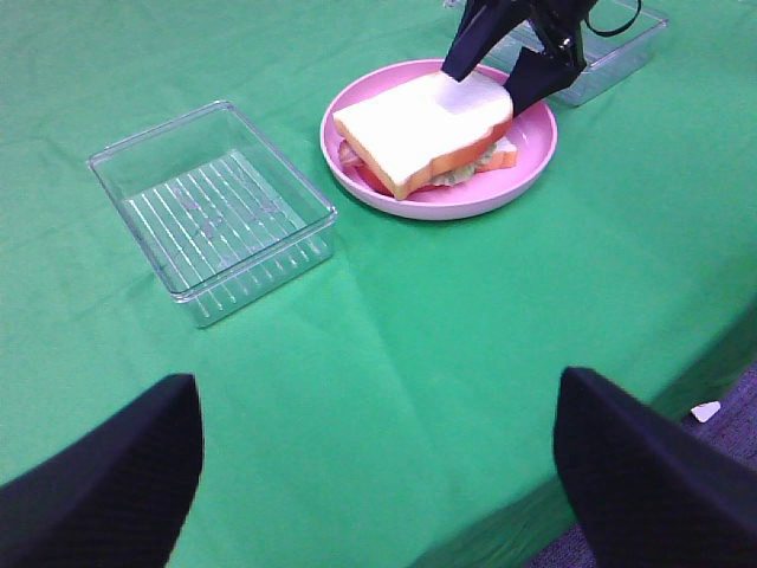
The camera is 35.7cm above the table.
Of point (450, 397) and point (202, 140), point (202, 140) is higher.
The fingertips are 24.5cm off the table.
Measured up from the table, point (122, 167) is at 2.7cm.
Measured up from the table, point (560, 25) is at 10.6cm.
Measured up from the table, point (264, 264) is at 3.2cm.
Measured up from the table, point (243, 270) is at 4.3cm.
